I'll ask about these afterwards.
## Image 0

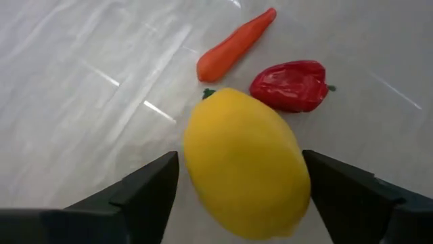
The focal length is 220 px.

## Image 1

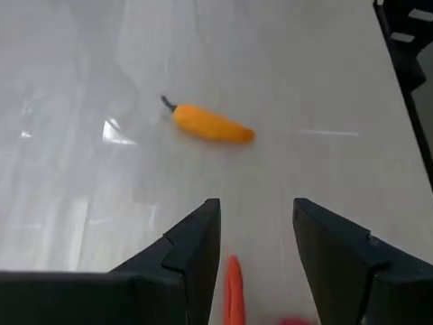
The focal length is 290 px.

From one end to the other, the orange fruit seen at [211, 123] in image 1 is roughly 5.6 cm.
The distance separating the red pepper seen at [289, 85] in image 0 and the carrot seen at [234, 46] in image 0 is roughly 3.5 cm.
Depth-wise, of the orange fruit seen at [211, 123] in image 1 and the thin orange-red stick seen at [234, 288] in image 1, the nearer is the thin orange-red stick.
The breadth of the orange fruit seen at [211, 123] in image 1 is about 1.7 cm.
